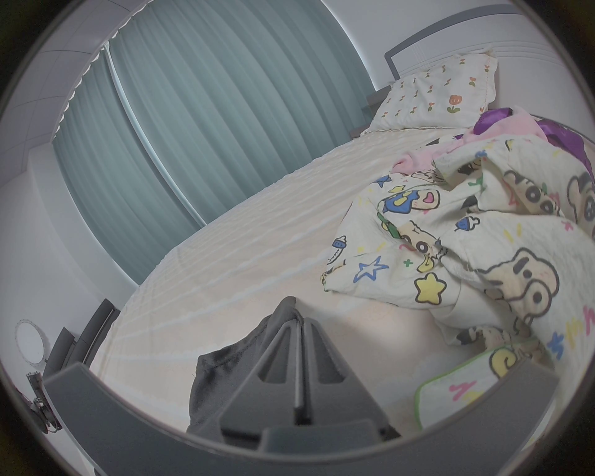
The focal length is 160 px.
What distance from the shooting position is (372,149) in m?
0.478

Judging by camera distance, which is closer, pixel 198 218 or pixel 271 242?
pixel 271 242

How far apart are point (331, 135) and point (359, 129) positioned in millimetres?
222

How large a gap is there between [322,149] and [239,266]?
117.0 cm

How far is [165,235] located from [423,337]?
6.106 feet

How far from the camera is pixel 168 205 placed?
1.182 meters

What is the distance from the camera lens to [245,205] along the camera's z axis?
30.30 inches

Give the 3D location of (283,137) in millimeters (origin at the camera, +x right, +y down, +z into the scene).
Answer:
(-102, -739, 1057)

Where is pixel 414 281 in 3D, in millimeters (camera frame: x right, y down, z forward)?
(77, 28, 90)

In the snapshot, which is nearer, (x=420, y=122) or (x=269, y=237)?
(x=269, y=237)

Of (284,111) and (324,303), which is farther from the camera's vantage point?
(284,111)

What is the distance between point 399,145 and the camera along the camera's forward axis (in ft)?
1.287

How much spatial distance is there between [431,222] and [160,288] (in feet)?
2.356

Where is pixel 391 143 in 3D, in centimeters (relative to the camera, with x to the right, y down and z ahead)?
(31.1, -31.1, 43.8)

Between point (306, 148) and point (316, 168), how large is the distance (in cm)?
62.2

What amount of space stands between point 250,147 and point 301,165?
41.1 cm

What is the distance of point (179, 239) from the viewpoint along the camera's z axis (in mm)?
1359

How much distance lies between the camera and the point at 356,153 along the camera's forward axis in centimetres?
53.2

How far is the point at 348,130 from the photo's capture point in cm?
111.3

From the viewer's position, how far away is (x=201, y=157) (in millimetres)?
1044

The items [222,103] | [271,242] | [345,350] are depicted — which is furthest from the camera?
[222,103]

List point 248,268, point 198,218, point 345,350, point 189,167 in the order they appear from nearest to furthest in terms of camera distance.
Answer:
point 345,350 → point 248,268 → point 189,167 → point 198,218

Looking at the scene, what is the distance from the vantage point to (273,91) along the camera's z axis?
0.876 metres
